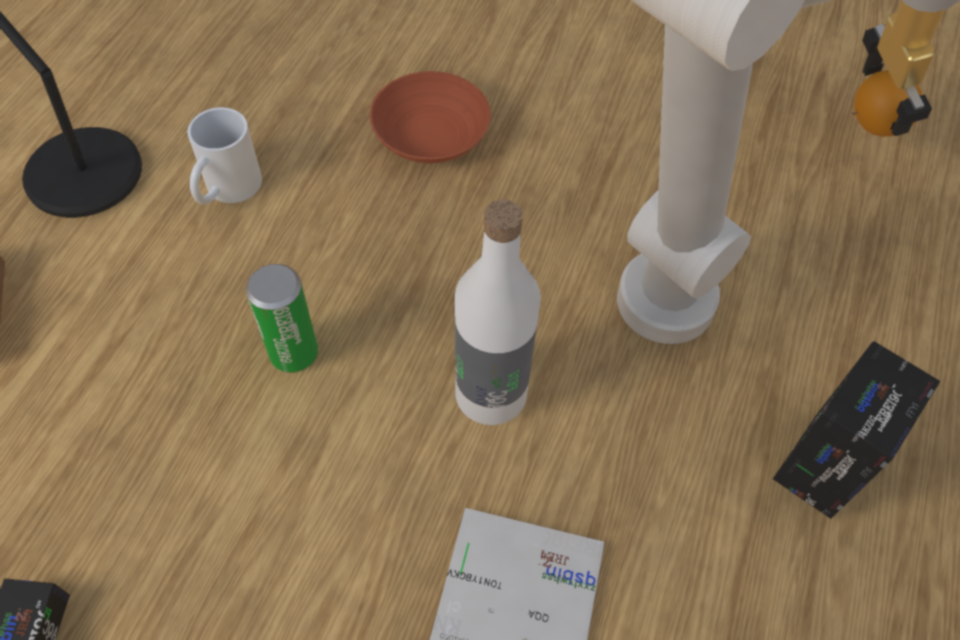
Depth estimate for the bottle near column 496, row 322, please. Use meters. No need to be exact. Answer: It's roughly 0.77 meters from the lens.
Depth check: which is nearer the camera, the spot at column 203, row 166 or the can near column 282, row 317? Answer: That would be the can near column 282, row 317.
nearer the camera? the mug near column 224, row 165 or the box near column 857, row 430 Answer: Pretty sure it's the box.
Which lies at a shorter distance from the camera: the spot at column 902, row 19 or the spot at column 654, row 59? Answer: Looks like the spot at column 902, row 19.
